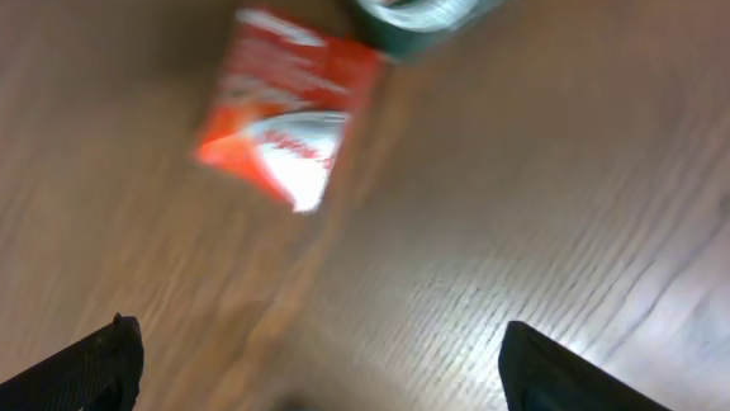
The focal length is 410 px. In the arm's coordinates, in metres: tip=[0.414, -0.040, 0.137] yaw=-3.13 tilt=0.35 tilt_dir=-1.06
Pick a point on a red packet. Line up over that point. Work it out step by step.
Red packet: at (294, 85)
Where the gripper would land: (366, 233)
Gap right in the picture: about -0.033 m
Gap up in the picture: about 0.078 m
Picture right, in the arm's axes = (cos(yaw), sin(yaw)) = (cos(-3.13), sin(-3.13)) = (-1.000, -0.012)
Picture up, in the arm's axes = (-sin(yaw), cos(yaw)) = (0.012, -1.000)
Move = gap right * picture right + gap up * picture up = -0.033 * (-1.000, -0.012) + 0.078 * (0.012, -1.000) = (0.034, -0.078) m
Goal = tip + move = (0.414, -0.040) + (0.034, -0.078) = (0.448, -0.118) m
Distance to move = sqrt(0.034^2 + (-0.078)^2) = 0.085 m
Lined up before moving (within 0.02 m)? 0.085 >= 0.02, so no
